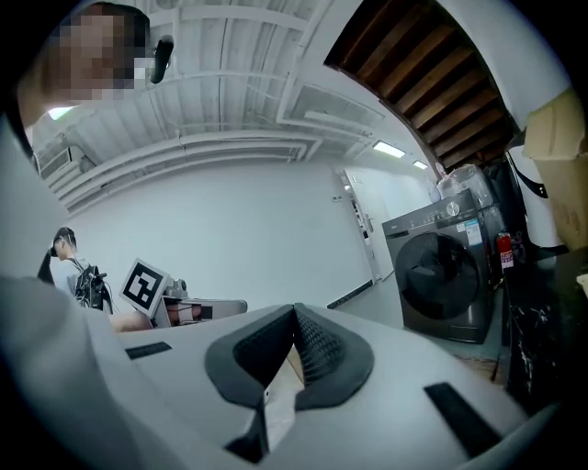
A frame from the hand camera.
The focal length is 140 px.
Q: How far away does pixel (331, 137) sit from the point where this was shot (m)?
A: 1.9
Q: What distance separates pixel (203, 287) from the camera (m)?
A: 1.3
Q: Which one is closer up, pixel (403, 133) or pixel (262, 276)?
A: pixel (262, 276)
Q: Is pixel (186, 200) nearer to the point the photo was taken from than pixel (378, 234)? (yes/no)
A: yes
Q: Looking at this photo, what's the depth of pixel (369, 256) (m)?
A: 2.1
